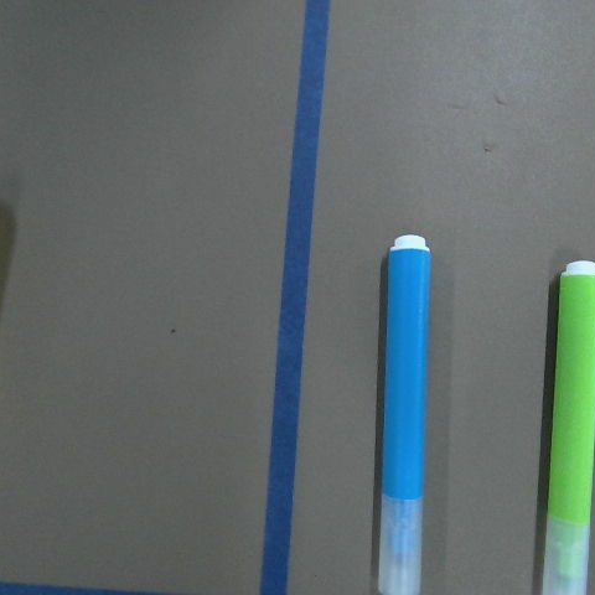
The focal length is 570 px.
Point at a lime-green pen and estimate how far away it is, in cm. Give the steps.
Position in the image: (580, 279)
Edges: (553, 426), (593, 429)
Span in the image = sqrt((593 - 553)^2 + (429 - 426)^2) = 40 px
Actual span ≈ 1.4 cm
Depth = focal length * actual span / span in the image = 570 * 1.4 / 40 = 19.9 cm
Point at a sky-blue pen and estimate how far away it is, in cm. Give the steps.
Position in the image: (410, 257)
Edges: (385, 414), (424, 416)
Span in the image = sqrt((424 - 385)^2 + (416 - 414)^2) = 39 px
Actual span ≈ 1.5 cm
Depth = focal length * actual span / span in the image = 570 * 1.5 / 39 = 21.9 cm
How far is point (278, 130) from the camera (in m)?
0.231
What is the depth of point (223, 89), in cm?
23.2
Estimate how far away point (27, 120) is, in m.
0.228
